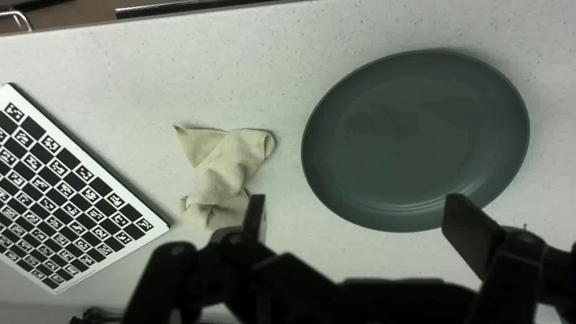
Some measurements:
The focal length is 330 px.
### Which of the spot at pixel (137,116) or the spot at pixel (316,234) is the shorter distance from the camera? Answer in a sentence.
In the comparison between the spot at pixel (137,116) and the spot at pixel (316,234), the closer to the camera is the spot at pixel (137,116).

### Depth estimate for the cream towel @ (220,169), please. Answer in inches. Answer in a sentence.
The cream towel @ (220,169) has a depth from the camera of 17.4 inches.

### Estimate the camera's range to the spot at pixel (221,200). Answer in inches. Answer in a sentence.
In this image, the depth of the spot at pixel (221,200) is roughly 17.3 inches.

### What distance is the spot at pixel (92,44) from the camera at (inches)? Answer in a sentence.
The camera is separated from the spot at pixel (92,44) by 15.6 inches.

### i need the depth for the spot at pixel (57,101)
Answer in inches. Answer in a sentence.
In this image, the depth of the spot at pixel (57,101) is roughly 17.7 inches.

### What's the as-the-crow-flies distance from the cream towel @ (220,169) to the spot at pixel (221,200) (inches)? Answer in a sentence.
The estimated distance from the spot at pixel (221,200) to the cream towel @ (220,169) is 1.6 inches.

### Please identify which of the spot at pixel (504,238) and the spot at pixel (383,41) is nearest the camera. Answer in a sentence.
For the spot at pixel (504,238) versus the spot at pixel (383,41), closer to the camera is the spot at pixel (504,238).

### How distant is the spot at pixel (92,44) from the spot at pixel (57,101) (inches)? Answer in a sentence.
The 3D distance between the spot at pixel (57,101) and the spot at pixel (92,44) comes to 4.4 inches.

